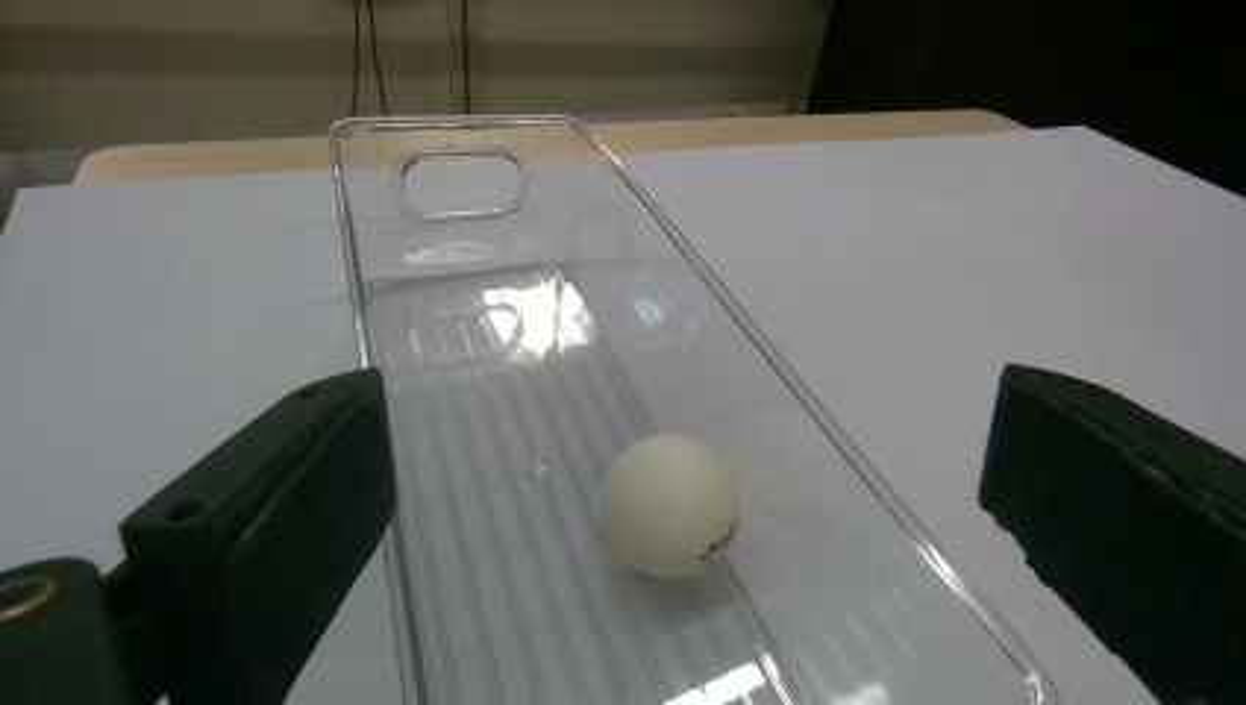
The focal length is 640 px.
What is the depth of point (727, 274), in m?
0.329
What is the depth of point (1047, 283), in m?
0.364
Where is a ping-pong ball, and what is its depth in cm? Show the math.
Pixel: (668, 492)
Opposite edges: (670, 436), (670, 577)
Size in pixels = 577 - 436 = 141 px
Real size ≈ 3.8 cm
Distance = focal length * real size / size in pixels = 640 * 3.8 / 141 = 17.2 cm
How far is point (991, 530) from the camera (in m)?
0.224
